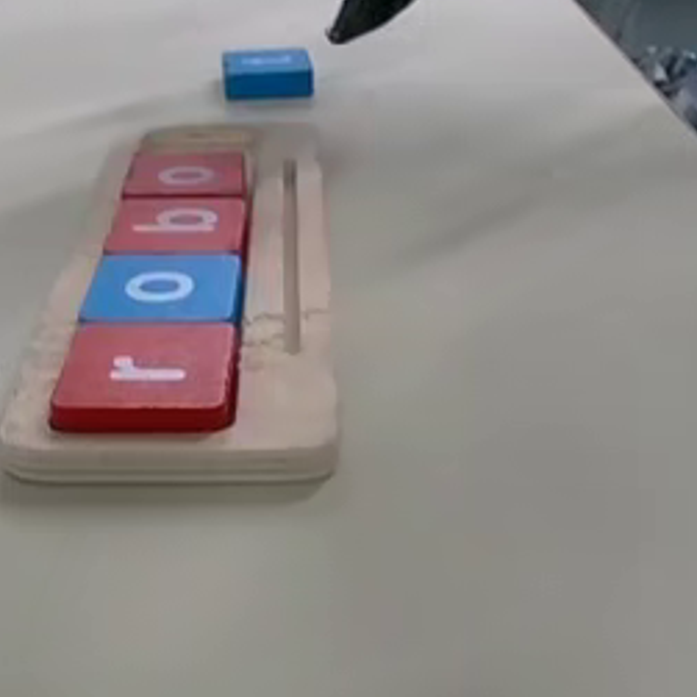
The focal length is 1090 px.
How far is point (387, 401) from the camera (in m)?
0.21
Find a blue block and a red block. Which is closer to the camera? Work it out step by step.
Blue block: pixel (159, 290), depth ≈ 23.0 cm
Red block: pixel (134, 379), depth ≈ 20.0 cm
Depths: 20.0 < 23.0
Closer: red block
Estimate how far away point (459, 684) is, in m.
0.15
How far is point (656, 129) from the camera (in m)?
0.34
